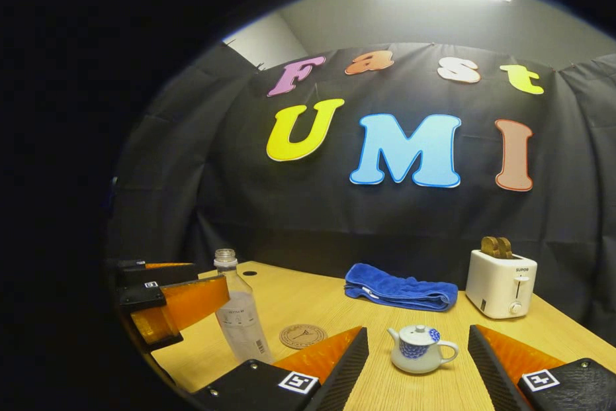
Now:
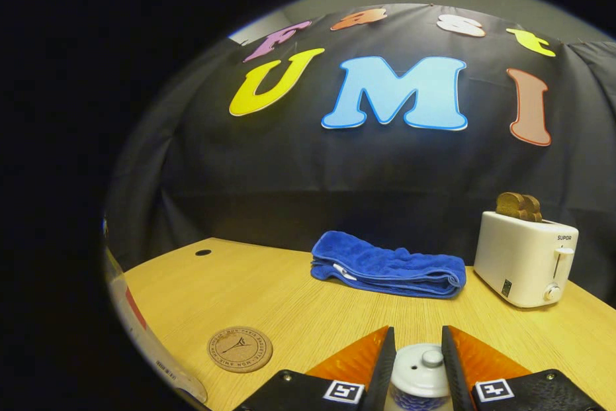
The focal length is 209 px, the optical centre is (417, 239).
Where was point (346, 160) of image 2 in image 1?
[370, 210]
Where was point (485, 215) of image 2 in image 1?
[472, 253]
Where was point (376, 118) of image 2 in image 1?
[391, 177]
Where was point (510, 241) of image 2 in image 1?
[485, 272]
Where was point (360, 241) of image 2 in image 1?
[381, 272]
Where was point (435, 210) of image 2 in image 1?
[436, 248]
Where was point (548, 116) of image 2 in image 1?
[531, 161]
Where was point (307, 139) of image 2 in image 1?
[338, 190]
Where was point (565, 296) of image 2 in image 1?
[532, 311]
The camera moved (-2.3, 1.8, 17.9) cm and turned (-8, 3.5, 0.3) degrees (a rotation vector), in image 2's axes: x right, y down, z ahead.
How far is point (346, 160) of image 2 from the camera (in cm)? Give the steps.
In image 1: (370, 210)
Lens distortion: too large to triangulate
Estimated depth ≈ 44.6 cm
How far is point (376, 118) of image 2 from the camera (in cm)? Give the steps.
In image 1: (391, 177)
Lens distortion: too large to triangulate
Estimated depth ≈ 42.2 cm
